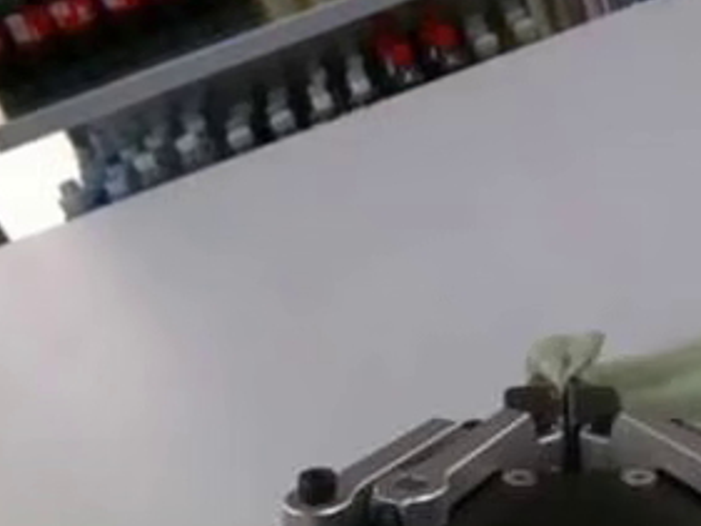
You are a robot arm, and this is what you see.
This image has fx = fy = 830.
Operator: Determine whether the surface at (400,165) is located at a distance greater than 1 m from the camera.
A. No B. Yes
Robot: A
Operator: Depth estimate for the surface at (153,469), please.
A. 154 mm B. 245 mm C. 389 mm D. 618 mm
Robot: C
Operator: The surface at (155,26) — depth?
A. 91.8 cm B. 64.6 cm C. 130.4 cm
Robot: C
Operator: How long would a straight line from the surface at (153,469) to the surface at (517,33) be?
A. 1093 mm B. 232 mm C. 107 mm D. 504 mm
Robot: A
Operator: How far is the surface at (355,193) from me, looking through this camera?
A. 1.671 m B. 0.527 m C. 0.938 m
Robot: B
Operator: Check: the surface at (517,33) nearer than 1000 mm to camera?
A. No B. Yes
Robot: A
